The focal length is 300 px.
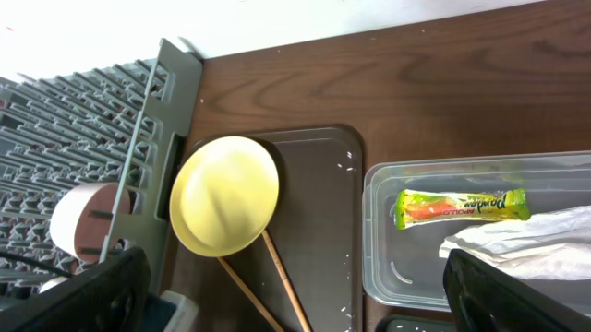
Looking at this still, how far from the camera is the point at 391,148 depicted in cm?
40.5

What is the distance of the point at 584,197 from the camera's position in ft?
1.027

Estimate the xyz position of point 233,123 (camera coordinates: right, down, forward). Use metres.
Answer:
(-0.102, -0.071, 0.512)

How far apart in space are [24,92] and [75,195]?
0.457m

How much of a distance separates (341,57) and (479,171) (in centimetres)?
26.3

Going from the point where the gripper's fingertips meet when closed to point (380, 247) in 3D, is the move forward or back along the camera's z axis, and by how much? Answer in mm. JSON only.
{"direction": "forward", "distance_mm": 270}

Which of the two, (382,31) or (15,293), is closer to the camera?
(382,31)

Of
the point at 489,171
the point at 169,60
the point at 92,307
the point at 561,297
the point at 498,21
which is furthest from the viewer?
the point at 169,60

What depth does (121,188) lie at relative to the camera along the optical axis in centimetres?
41.1

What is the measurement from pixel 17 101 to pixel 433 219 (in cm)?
90.0

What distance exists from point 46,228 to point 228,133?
40.7 centimetres

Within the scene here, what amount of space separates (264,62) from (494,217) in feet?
1.369

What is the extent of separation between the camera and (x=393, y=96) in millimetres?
428

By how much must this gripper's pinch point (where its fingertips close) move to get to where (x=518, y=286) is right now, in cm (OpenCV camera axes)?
(5.5, -0.5, -2.3)

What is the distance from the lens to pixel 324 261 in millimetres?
384

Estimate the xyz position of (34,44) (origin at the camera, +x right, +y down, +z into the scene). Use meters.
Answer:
(-0.510, -0.238, 0.587)

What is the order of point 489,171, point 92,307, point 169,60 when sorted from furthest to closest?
point 169,60 > point 489,171 > point 92,307

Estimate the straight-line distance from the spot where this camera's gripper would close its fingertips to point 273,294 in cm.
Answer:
32.7

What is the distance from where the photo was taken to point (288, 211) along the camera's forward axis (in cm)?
42.3

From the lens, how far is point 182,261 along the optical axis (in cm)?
45.4

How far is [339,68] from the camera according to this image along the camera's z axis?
475 millimetres

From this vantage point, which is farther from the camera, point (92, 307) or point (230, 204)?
point (230, 204)

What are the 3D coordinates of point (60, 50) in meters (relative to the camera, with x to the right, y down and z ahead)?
(-0.465, -0.230, 0.594)

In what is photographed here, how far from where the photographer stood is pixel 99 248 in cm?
39.8

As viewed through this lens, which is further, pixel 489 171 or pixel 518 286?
pixel 489 171

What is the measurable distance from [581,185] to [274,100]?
40.4 centimetres

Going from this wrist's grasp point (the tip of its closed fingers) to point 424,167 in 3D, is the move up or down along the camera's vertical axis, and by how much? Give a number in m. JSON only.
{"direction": "up", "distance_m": 0.032}
